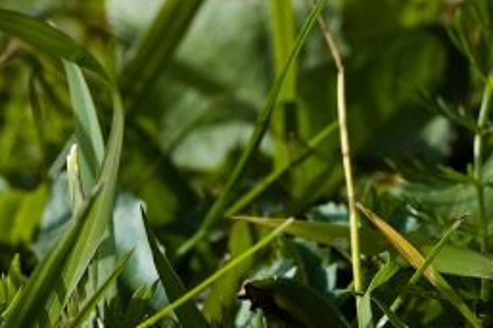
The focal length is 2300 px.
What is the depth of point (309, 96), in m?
0.349
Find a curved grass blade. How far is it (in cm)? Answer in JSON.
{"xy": [271, 100], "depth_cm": 30.6}
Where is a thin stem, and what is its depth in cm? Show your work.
Pixel: (346, 158)
Edge pixels: (323, 20), (361, 292)
Apparent size = sqrt((361 - 323)**2 + (292 - 20)**2) = 275 px
Real size ~ 3.5 cm
Distance from the camera = focal length * real size / apparent size = 2300 * 3.5 / 275 = 29.3 cm
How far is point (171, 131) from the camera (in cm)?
36.2
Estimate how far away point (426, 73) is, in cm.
34.7
